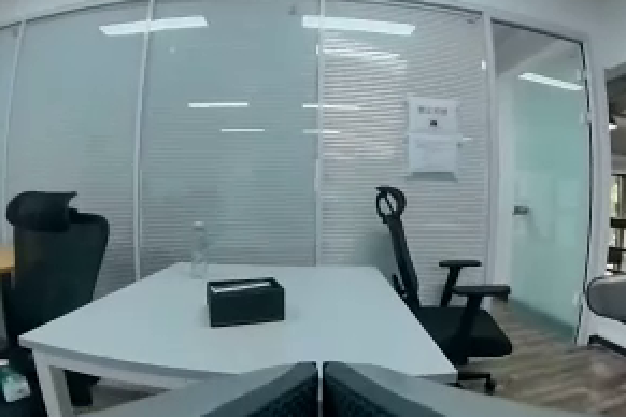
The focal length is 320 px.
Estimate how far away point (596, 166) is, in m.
1.928
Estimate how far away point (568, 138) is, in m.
1.984
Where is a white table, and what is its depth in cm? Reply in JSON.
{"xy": [171, 327], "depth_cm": 77.0}
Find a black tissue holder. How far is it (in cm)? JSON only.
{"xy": [248, 302], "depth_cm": 82.7}
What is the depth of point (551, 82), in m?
1.960
